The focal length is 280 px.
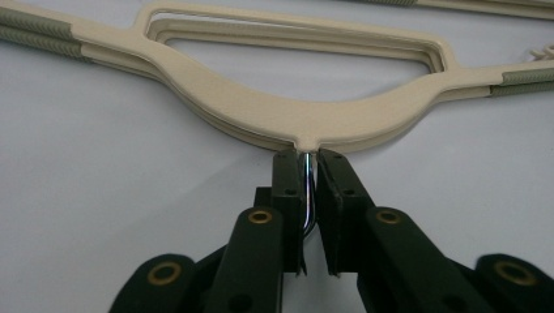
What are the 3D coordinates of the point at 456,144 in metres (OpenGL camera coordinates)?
(0.085, 0.006, -0.133)

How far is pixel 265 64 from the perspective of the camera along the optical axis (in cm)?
14.5

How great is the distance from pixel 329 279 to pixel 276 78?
0.094m

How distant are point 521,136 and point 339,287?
12.3 centimetres

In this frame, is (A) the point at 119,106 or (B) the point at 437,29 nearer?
(A) the point at 119,106

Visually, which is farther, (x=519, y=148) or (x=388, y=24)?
(x=388, y=24)

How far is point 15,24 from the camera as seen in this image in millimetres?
127

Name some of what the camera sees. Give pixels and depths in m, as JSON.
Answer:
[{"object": "thin metal hook", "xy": [310, 196], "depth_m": 0.087}]

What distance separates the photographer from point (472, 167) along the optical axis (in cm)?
12.7

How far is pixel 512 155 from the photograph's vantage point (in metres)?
0.133

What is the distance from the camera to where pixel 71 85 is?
12.7 cm

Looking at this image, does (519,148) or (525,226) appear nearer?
(525,226)

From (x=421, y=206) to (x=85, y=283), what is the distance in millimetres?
124

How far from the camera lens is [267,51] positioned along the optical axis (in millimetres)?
150

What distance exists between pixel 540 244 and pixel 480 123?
59 mm

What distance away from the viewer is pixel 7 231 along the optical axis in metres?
0.095

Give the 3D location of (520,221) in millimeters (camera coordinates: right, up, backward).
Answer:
(101, -27, -117)

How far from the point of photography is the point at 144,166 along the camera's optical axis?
111mm
